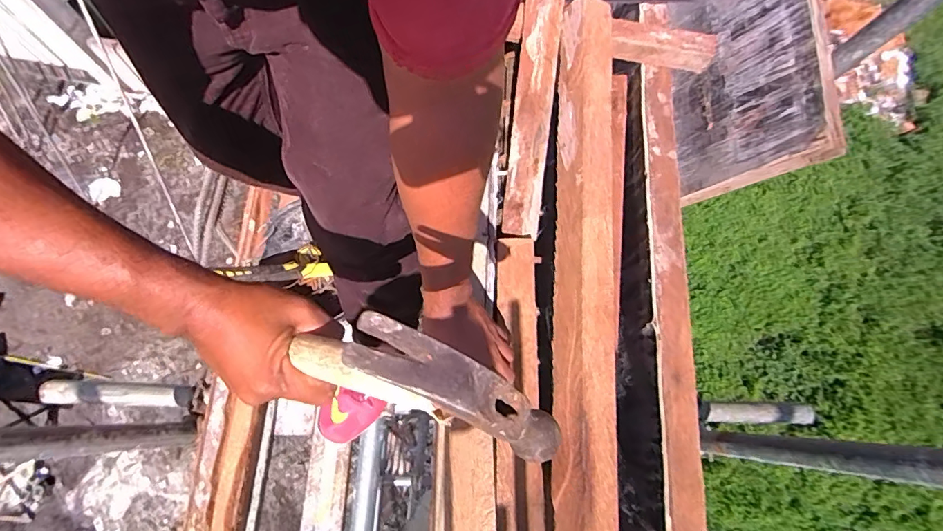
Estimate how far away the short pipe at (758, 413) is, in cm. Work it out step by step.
Edge pixels: (700, 412), (816, 414)
Physical size ≈ 27.3 cm
Apparent size = √((816 − 700)² + (414 − 412)²) = 116 px
Focal length ≈ 470 px
Distance = focal length × physical size / apparent size = 470 × 27.3 / 116 = 110.6 cm
